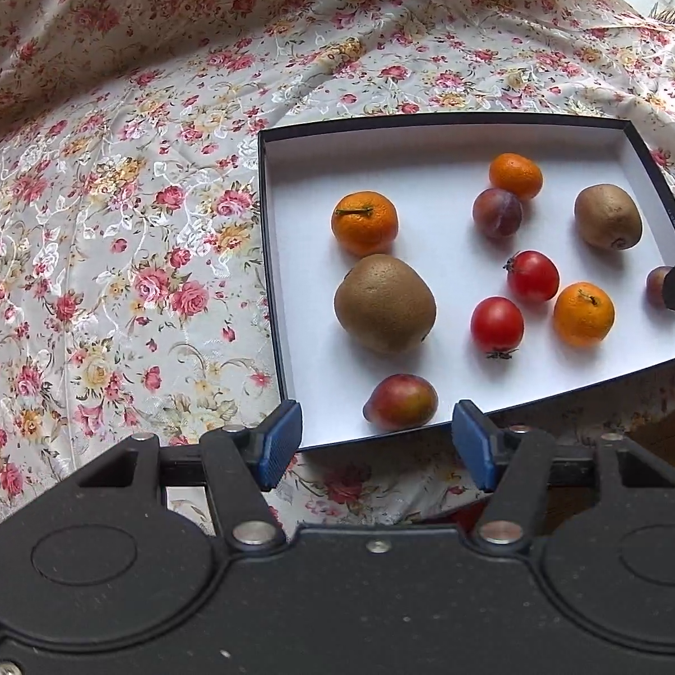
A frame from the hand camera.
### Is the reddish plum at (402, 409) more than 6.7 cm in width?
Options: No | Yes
No

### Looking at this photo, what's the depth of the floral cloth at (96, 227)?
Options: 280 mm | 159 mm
280 mm

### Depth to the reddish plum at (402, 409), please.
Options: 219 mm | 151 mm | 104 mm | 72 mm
219 mm

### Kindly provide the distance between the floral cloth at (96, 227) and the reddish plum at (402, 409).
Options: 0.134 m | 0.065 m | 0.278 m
0.278 m

